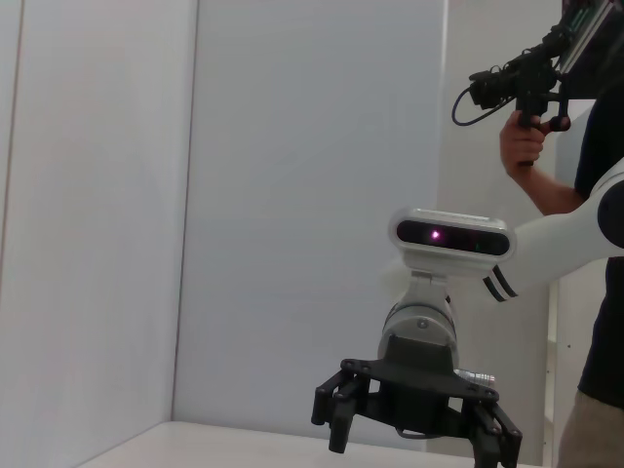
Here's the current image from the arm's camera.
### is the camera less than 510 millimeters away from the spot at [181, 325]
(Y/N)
N.

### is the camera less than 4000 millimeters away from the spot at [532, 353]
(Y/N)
Y.

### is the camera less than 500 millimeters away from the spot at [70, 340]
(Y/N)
N.

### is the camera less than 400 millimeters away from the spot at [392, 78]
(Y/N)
N.

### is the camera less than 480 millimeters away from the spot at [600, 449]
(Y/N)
N.

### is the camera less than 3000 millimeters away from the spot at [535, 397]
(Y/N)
Y.

